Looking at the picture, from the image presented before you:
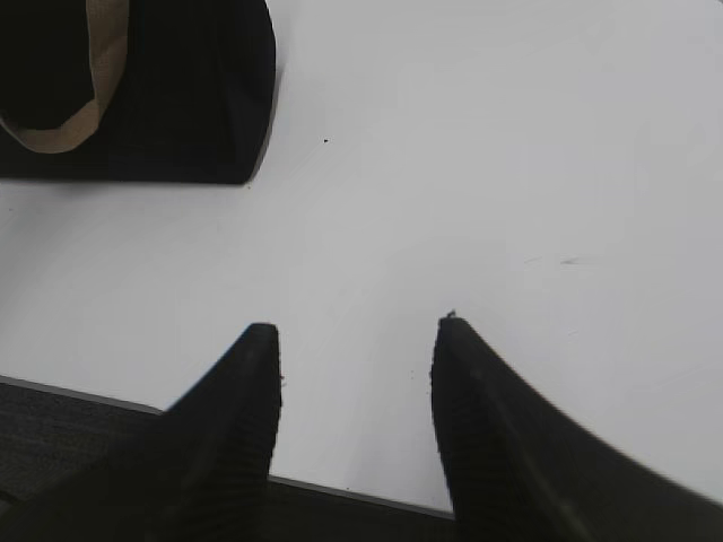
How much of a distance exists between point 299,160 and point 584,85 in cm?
26.7

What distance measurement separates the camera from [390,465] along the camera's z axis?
1.054 ft

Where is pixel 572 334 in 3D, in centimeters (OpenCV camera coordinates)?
(13.7, 5.6, 36.7)

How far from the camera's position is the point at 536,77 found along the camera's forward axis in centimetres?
50.8

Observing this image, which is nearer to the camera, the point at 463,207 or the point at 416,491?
the point at 416,491

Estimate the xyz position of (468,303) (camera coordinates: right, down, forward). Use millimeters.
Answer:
(71, 36, 380)

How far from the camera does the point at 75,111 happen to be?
1.311ft

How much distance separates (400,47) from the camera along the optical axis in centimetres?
53.2

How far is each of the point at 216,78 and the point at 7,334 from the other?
8.63 inches

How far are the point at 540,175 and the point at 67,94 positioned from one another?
0.356m

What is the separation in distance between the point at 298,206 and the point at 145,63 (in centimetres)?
14.3

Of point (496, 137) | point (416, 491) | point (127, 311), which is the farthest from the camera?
point (496, 137)

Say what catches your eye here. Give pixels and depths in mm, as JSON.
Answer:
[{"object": "bag", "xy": [171, 92], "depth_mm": 387}]

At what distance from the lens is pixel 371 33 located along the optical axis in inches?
21.48

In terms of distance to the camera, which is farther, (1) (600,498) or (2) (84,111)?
(2) (84,111)

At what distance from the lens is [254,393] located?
0.093 meters

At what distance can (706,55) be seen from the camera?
1.724 ft

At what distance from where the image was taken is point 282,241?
410mm
